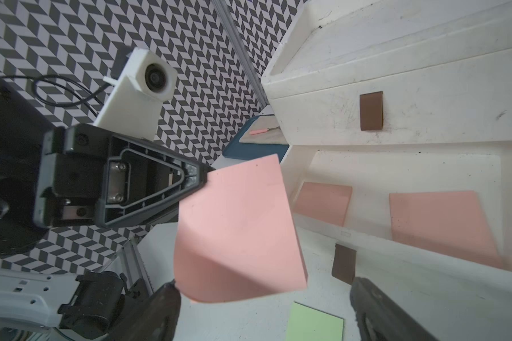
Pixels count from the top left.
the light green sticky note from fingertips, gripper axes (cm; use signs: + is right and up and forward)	[8, -20, 9]
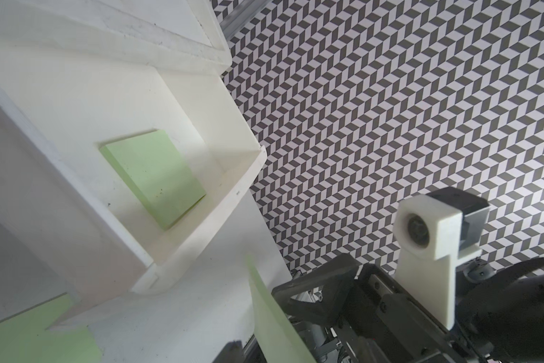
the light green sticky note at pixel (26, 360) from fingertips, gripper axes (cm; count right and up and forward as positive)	[-25, -13, 8]
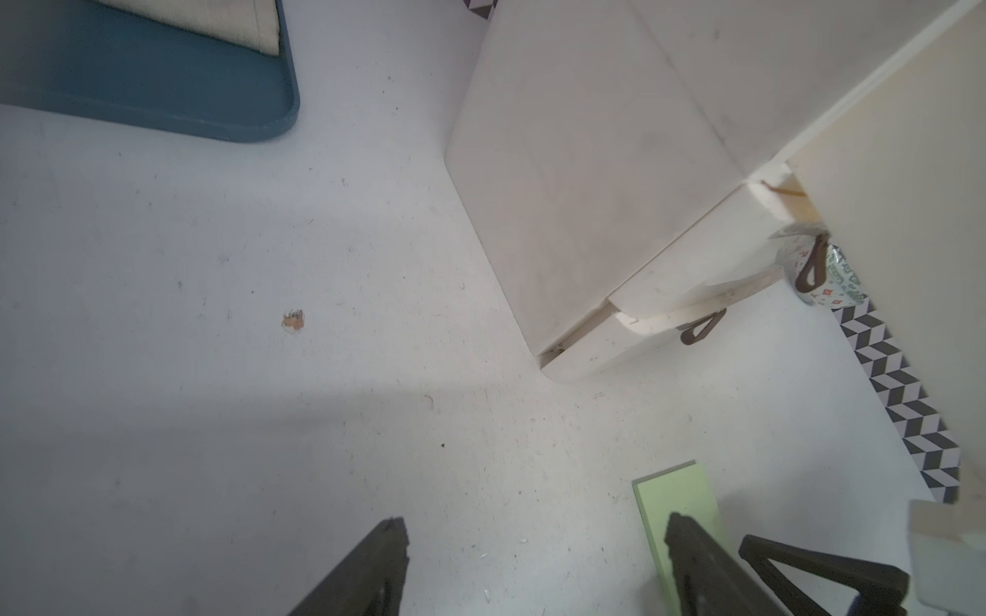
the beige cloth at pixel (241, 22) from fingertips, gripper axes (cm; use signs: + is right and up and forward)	[-17, 15, 20]
